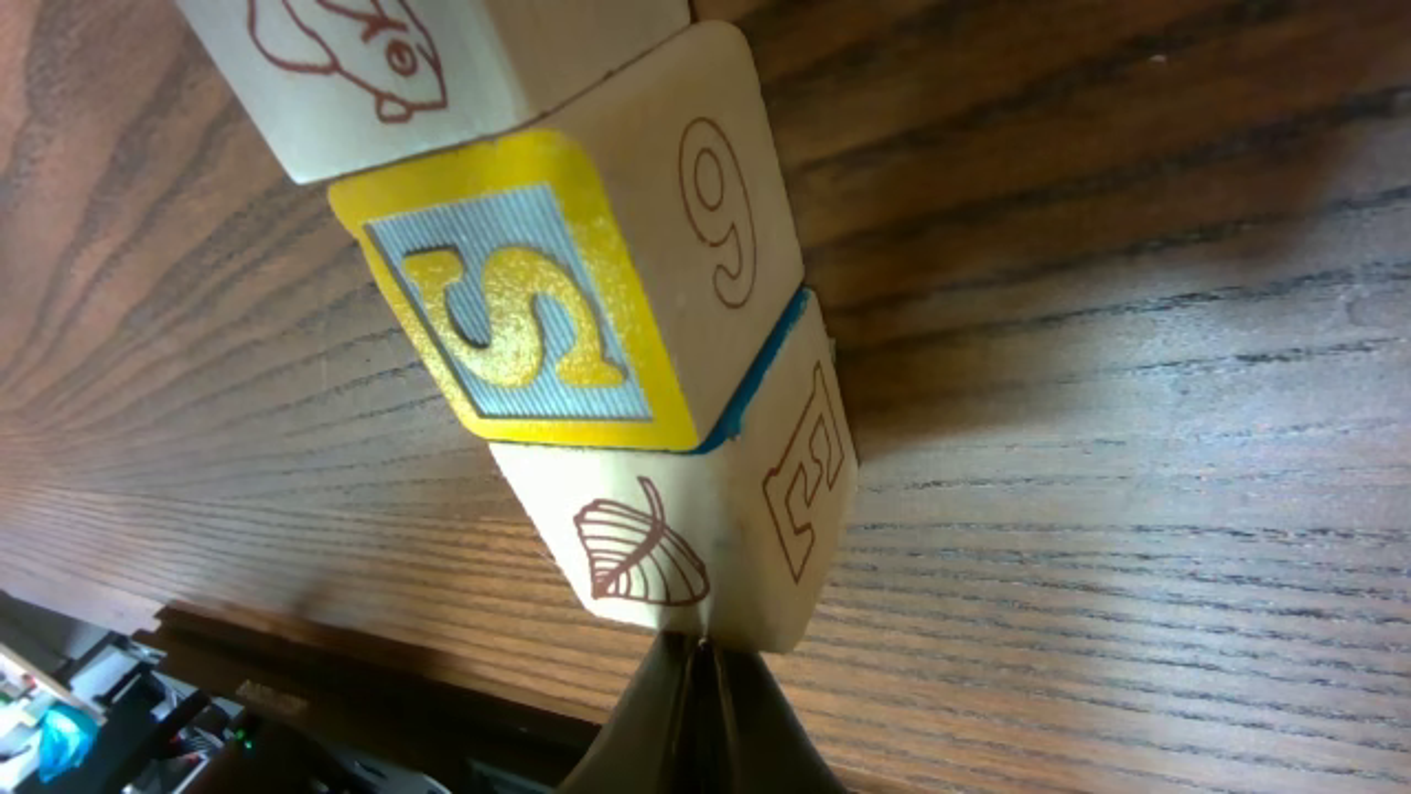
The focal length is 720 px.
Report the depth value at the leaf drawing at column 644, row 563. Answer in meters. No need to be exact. 0.08 meters.
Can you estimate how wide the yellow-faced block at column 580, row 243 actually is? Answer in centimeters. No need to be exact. 4 centimeters.
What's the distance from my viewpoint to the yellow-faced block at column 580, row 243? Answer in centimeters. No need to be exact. 6 centimeters.
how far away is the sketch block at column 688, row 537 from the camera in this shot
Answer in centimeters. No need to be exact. 7 centimeters.
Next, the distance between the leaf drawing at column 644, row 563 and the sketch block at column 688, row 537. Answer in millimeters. 9 millimeters.
